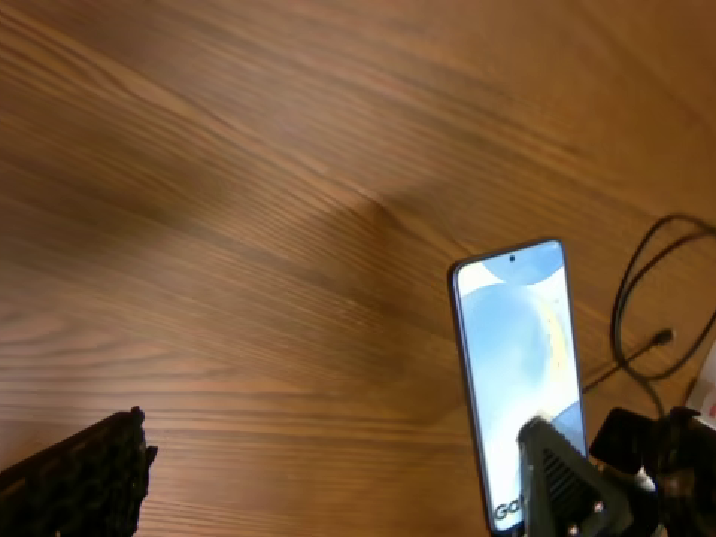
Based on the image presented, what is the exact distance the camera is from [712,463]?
0.251 ft

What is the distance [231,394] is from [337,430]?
0.329 feet

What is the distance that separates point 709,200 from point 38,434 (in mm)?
644

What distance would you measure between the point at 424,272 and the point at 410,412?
0.442 ft

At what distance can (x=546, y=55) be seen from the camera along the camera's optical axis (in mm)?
381

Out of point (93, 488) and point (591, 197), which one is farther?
point (591, 197)

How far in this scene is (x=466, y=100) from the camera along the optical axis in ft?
1.21

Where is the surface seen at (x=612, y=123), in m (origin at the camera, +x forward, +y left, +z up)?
(0.424, -0.230, 0.131)

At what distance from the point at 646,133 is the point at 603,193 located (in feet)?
0.23

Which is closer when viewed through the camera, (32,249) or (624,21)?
(32,249)

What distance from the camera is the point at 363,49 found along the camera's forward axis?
33.2 cm

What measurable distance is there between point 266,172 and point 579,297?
0.33 metres

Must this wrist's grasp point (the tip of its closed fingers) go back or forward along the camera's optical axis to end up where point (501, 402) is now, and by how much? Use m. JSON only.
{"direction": "forward", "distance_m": 0.159}

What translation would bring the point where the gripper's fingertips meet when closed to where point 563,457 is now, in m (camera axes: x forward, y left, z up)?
(0.168, -0.110, -0.071)

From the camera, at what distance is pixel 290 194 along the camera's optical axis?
345 millimetres

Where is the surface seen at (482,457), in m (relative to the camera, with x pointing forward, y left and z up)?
(0.256, -0.067, -0.101)

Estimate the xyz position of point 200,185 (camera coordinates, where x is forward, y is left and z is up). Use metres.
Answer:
(0.323, 0.102, 0.054)

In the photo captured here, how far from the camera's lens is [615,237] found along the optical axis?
0.47m

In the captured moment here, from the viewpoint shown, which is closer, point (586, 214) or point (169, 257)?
point (169, 257)

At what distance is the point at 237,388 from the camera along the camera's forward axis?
0.38m

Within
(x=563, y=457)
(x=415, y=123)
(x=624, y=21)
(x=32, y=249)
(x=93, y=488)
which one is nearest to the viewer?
(x=93, y=488)

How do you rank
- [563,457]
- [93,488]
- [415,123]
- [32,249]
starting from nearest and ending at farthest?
[93,488]
[563,457]
[32,249]
[415,123]

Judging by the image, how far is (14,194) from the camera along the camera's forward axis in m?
0.29

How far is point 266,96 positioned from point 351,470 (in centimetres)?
32.2

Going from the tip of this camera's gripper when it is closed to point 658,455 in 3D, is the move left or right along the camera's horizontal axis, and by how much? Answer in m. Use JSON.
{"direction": "right", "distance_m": 0.056}

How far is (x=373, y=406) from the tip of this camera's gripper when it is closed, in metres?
0.34

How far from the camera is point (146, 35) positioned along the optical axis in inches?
11.37
